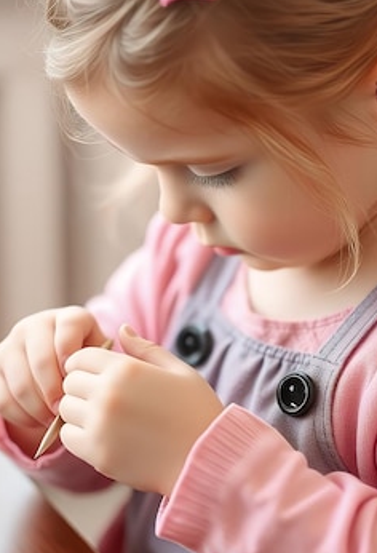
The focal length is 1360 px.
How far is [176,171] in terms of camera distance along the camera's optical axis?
830mm

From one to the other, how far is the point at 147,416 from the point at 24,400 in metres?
0.17

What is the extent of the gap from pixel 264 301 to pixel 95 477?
19 cm

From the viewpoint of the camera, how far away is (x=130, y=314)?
1084 millimetres

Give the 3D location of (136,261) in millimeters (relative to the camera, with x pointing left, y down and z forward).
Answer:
(42, -12, 1100)

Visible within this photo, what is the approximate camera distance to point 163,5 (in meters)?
0.74

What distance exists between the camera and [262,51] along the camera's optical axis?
0.76 m

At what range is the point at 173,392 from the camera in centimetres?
78

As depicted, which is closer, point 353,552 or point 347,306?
point 353,552

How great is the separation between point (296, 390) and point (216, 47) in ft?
0.80

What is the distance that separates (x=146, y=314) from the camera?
3.52 feet

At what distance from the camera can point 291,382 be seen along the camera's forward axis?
0.88 meters

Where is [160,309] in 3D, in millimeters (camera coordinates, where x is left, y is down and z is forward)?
(22, 26, 1069)

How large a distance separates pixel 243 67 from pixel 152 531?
0.39 m

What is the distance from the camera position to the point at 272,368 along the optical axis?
925mm

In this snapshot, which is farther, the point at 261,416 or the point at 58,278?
the point at 58,278

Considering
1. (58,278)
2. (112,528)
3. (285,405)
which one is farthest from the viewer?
(58,278)

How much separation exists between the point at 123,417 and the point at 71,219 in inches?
46.4

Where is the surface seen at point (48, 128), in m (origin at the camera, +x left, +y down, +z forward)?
(0.19, -0.20, 1.83)

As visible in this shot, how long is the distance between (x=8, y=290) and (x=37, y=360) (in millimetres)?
973

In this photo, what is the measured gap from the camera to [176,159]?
799 mm

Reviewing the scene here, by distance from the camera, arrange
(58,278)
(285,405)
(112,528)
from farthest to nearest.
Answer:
1. (58,278)
2. (112,528)
3. (285,405)

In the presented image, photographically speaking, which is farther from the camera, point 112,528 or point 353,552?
point 112,528
